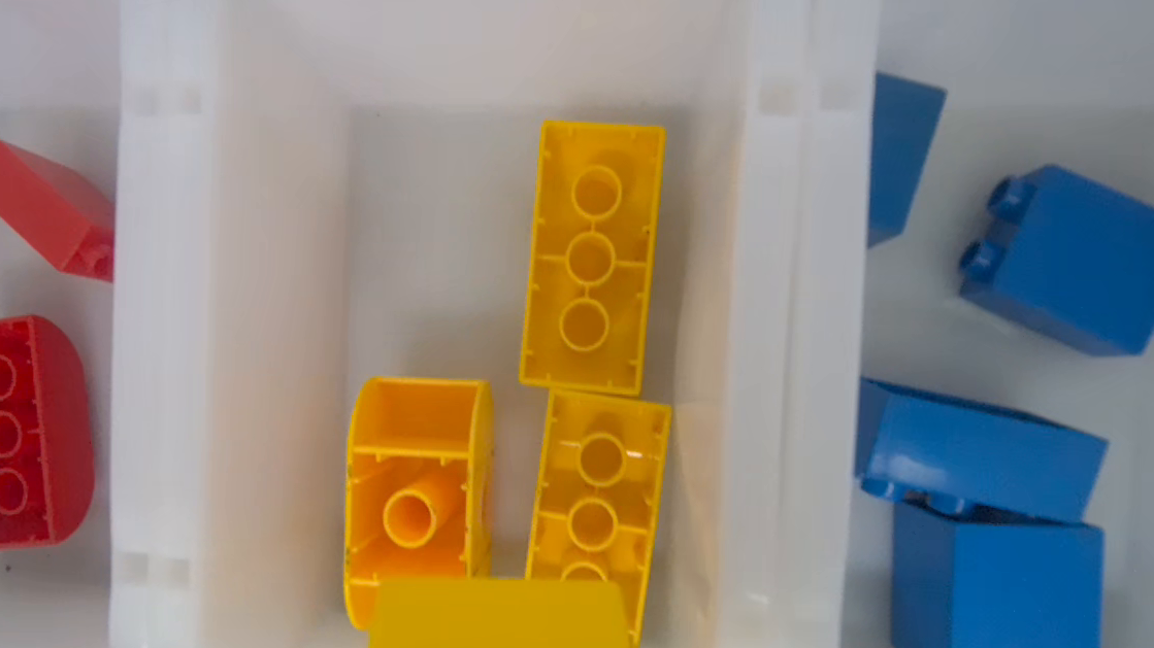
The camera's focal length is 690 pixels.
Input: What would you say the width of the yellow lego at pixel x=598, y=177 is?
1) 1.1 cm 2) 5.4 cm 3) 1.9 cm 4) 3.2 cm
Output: 4
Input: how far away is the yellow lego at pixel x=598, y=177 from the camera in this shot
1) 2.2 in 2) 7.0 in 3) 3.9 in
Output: 2
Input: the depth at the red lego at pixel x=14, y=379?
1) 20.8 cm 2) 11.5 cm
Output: 1
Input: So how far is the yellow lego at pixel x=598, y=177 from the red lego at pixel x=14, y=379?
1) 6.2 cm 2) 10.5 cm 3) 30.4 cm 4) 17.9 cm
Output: 4
